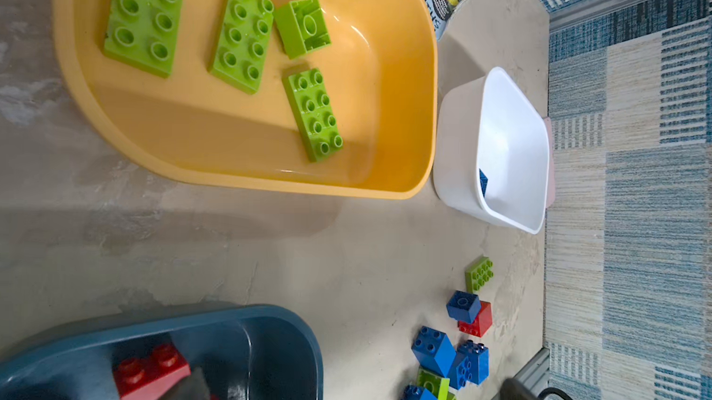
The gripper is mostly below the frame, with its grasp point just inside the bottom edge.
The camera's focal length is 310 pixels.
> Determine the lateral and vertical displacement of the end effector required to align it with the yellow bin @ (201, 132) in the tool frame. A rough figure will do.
left by 10 cm, then up by 4 cm
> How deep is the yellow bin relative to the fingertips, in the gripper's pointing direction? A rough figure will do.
14 cm
